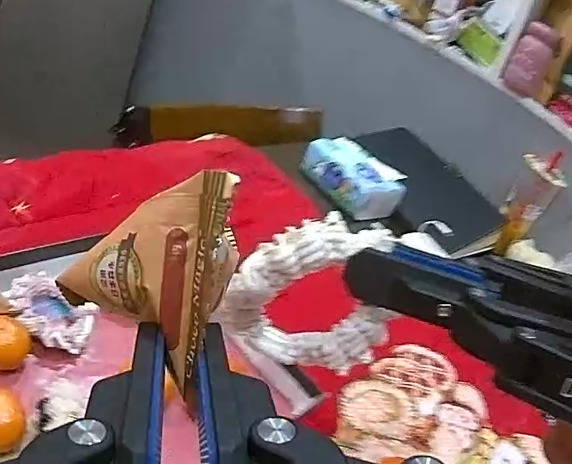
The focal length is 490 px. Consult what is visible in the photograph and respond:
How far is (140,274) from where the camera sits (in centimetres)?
11.2

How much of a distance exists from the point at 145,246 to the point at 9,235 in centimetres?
34.4

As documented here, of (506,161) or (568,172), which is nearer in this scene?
(568,172)

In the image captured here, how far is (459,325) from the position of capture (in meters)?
0.153

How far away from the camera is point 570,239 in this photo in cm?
79.5

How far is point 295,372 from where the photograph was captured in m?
0.366

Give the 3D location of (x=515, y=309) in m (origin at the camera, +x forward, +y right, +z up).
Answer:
(0.150, 0.078, -0.026)

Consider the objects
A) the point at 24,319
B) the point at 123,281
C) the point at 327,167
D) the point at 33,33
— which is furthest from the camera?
the point at 33,33

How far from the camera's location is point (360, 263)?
17.3 cm

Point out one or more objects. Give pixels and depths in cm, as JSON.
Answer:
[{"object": "brown triangular snack packet", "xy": [166, 269], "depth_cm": 10.9}, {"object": "scrunchie", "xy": [302, 293], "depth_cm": 50.1}]

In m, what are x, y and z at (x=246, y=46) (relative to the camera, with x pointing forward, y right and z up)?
(1.177, -0.087, 0.470)

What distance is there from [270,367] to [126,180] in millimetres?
275

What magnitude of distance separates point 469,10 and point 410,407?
2.596ft

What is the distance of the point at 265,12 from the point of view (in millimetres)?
1118

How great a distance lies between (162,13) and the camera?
4.310ft

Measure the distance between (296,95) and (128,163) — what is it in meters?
0.659

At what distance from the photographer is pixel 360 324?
0.599 feet

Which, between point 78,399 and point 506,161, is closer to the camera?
point 78,399
